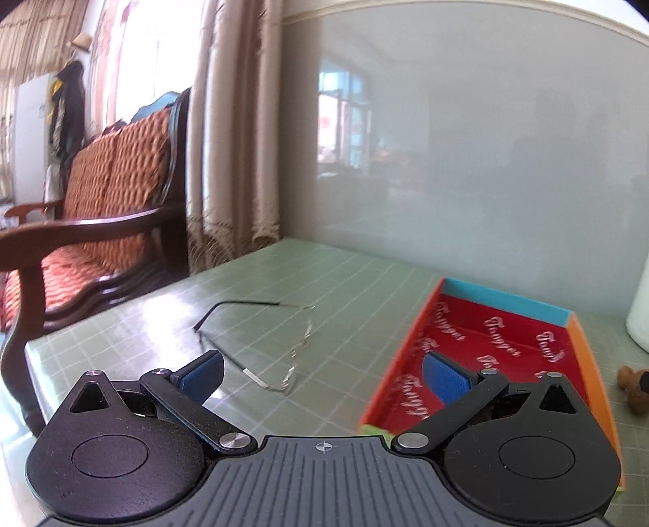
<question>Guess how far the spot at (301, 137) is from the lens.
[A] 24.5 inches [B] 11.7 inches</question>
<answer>A</answer>
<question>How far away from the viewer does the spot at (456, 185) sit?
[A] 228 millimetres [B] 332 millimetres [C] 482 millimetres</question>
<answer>C</answer>
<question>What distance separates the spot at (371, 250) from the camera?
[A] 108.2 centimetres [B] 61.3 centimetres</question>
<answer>B</answer>
